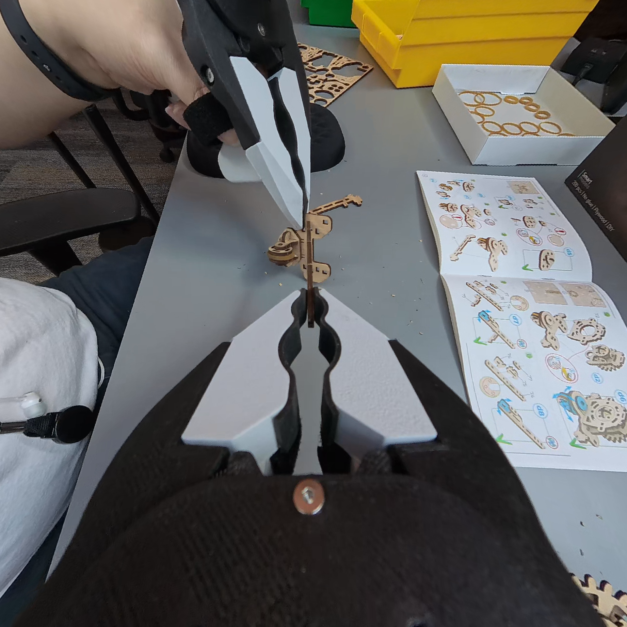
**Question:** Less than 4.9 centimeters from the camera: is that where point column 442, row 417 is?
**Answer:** No.

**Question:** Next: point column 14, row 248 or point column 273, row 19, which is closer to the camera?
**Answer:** Point column 273, row 19.

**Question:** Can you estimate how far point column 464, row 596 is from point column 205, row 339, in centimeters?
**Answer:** Around 19.8 centimeters.

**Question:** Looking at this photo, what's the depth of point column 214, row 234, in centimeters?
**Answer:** Around 25.5 centimeters.

